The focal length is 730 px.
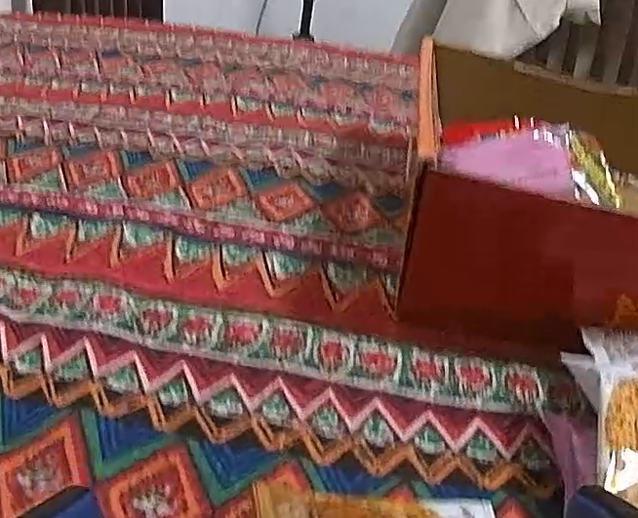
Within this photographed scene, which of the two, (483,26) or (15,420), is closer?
(15,420)

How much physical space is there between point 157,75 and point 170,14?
868 millimetres

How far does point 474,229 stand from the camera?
273 mm

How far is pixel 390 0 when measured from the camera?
1833 mm

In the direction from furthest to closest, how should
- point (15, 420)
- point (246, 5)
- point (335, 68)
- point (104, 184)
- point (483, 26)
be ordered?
point (246, 5), point (483, 26), point (335, 68), point (104, 184), point (15, 420)

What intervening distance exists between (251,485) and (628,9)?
3.850 feet

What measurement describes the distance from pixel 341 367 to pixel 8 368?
0.123m

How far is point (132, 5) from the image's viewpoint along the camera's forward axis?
1081 millimetres

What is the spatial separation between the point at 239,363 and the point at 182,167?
0.574 feet

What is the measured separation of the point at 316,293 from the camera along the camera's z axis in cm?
31.3

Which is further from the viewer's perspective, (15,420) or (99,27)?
(99,27)

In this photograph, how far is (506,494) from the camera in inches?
8.80

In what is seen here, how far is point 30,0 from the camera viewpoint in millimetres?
797

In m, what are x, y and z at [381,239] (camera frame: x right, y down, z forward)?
(0.031, -0.010, 0.361)

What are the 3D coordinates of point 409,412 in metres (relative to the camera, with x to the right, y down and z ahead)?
(0.032, 0.054, 0.253)

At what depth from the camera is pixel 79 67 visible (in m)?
0.551

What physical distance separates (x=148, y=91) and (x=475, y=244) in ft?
1.068

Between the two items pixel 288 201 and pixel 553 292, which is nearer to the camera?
pixel 553 292

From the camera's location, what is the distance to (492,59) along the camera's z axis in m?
0.459

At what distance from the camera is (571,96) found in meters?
0.461

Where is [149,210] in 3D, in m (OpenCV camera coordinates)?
(-0.084, -0.025, 0.356)

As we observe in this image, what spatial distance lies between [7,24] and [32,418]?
22.41 inches

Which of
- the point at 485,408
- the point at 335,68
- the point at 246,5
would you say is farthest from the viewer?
the point at 246,5
